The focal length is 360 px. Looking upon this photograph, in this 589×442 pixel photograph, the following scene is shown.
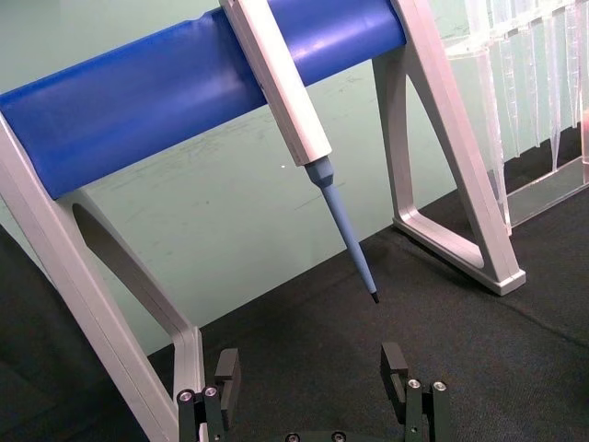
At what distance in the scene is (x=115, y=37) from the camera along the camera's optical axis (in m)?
0.544

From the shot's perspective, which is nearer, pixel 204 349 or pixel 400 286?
pixel 400 286

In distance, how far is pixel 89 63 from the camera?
221 mm

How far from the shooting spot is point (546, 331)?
25.3 cm

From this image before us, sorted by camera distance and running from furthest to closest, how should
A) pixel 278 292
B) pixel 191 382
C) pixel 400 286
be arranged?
pixel 278 292 → pixel 400 286 → pixel 191 382

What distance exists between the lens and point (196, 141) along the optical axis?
2.068 feet

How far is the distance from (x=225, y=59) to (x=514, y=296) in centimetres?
28.2

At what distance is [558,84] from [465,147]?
0.228m

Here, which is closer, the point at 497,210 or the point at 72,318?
the point at 497,210

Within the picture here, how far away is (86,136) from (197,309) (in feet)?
1.851

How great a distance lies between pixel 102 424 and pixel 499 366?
0.343 meters

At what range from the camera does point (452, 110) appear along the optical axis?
259 mm

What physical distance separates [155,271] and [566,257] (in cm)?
62.1

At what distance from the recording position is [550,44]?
1.207 ft

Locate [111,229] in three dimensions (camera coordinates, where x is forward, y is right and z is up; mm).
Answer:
(292, -149, -11)

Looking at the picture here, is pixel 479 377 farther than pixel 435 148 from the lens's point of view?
No

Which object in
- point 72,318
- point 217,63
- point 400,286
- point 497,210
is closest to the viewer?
point 217,63

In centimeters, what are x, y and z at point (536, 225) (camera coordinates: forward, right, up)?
(34.9, 23.3, -0.9)

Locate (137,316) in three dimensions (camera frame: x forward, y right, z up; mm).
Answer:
(691, -303, -193)

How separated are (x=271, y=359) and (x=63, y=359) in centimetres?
43.1

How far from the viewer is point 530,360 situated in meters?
0.239

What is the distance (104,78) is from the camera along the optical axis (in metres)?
0.221

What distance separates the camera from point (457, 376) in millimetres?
249
